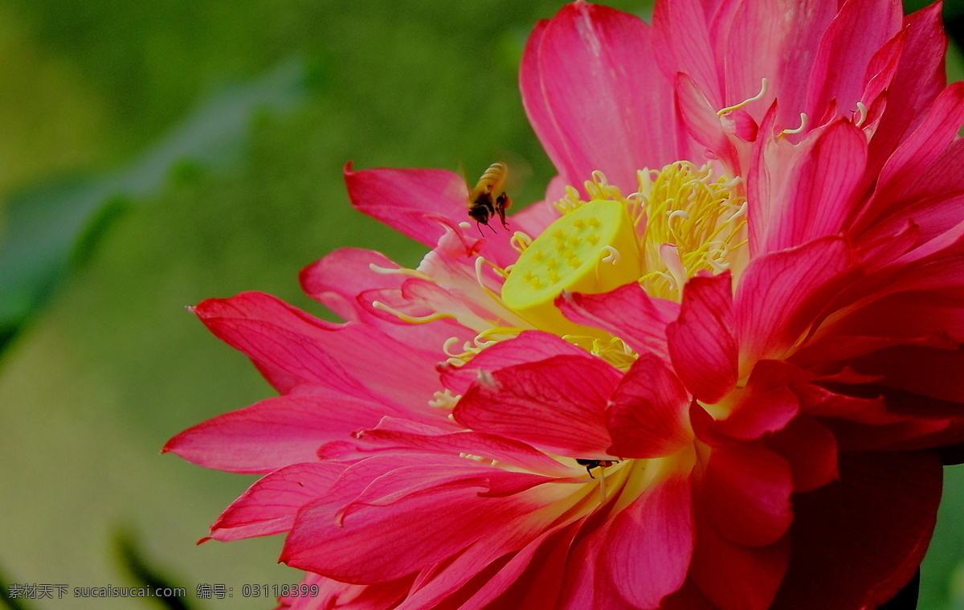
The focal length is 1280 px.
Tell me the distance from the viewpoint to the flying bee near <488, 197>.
Roughly 28.6 cm.
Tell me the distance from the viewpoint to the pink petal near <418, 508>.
Roughly 21.9 cm.
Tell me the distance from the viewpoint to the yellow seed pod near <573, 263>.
Roughly 25.8 cm.
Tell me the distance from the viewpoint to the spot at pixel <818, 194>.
Roughly 20.6 cm.
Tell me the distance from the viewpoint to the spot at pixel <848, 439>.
Roughly 20.4 cm.
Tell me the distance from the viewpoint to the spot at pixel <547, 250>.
Roughly 26.7 cm.
